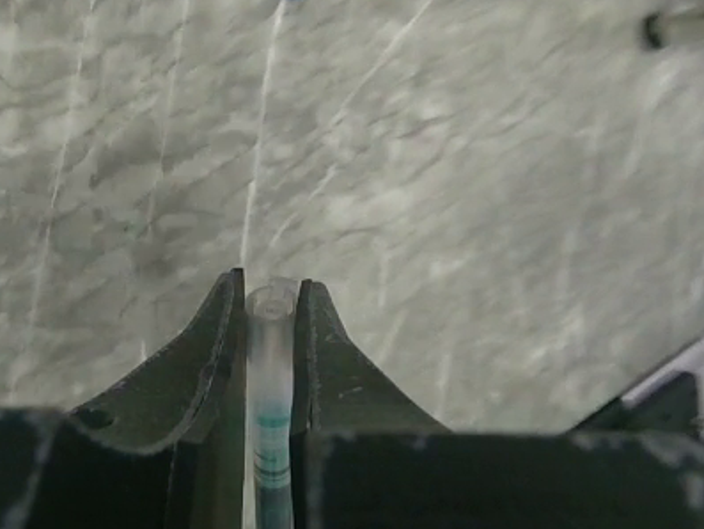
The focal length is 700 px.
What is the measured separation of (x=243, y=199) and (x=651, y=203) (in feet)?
1.02

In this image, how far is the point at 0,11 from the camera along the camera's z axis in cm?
20.7

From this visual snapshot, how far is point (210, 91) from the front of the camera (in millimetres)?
257

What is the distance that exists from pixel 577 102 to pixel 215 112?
0.24 m

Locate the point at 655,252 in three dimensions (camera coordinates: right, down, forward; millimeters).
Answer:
(203, -8, 478)

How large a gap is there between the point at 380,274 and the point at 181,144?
115 millimetres

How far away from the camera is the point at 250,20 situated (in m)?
0.26

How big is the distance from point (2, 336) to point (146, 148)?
0.08 metres

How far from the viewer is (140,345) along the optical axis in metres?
0.25

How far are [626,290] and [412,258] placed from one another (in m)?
0.20

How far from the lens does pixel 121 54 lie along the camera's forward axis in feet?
0.77

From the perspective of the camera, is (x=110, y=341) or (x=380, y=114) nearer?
(x=110, y=341)

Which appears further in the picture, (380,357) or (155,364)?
(380,357)

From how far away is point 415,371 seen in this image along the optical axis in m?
0.35

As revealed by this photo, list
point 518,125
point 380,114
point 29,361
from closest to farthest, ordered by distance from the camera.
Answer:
point 29,361
point 380,114
point 518,125

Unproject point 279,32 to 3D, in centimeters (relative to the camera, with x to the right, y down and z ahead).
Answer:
(-2.9, -9.3, 27.3)

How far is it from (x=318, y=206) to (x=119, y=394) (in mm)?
216

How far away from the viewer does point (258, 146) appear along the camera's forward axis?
0.896ft

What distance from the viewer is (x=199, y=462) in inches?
2.45

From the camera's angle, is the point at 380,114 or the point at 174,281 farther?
the point at 380,114

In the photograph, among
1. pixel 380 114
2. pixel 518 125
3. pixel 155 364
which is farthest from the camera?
pixel 518 125

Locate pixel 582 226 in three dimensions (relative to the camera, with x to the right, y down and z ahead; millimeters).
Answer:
(136, -23, 421)

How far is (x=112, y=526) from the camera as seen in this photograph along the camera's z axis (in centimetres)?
4.8
